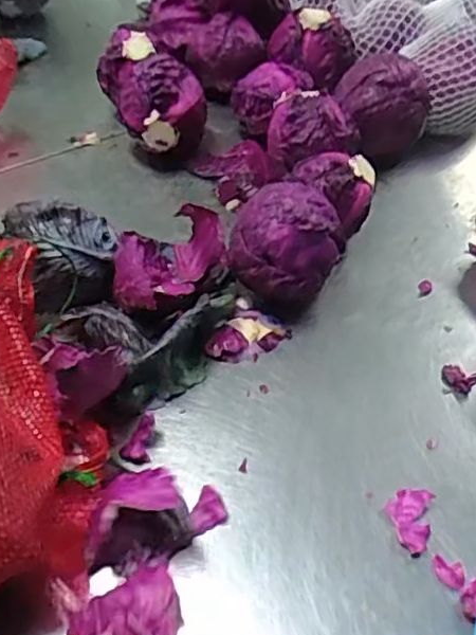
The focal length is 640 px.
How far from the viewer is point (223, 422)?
1.868 ft

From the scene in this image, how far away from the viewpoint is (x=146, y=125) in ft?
2.600

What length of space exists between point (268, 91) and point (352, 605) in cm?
61.3

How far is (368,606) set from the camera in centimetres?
45.6

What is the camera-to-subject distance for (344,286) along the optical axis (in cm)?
68.9

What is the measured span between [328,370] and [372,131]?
331mm

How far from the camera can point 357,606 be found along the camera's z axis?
45.6 centimetres

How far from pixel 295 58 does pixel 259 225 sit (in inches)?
15.27

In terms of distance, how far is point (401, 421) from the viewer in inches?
22.60

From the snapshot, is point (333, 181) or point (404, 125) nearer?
point (333, 181)

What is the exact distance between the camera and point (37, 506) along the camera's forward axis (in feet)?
1.291

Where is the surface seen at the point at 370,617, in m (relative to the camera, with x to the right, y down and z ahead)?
(0.095, 0.215, 0.451)

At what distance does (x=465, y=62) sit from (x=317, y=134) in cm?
24.4

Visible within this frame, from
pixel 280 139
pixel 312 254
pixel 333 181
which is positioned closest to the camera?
pixel 312 254

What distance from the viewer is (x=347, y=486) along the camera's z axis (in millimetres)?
527

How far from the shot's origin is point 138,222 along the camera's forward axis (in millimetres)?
806

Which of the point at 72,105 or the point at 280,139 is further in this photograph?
the point at 72,105

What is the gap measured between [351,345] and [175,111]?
1.205ft

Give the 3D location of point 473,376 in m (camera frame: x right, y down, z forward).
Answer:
(0.213, 0.055, 0.599)

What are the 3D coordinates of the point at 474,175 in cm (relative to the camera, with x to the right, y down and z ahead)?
(29.6, -17.7, 85.0)

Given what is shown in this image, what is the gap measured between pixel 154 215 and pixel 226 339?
0.846ft

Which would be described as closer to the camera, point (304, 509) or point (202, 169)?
point (304, 509)

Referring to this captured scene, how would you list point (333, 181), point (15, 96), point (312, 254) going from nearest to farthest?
1. point (312, 254)
2. point (333, 181)
3. point (15, 96)
